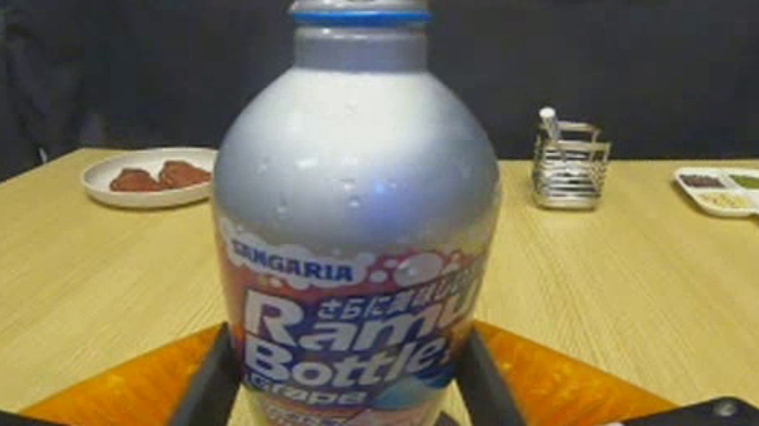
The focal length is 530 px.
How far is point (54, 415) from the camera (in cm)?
8.5
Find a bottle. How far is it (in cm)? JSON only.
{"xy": [358, 165], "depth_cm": 9.7}
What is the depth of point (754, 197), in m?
0.462
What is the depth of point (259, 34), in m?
0.854
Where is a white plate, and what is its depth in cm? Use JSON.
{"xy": [163, 197], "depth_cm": 57.2}
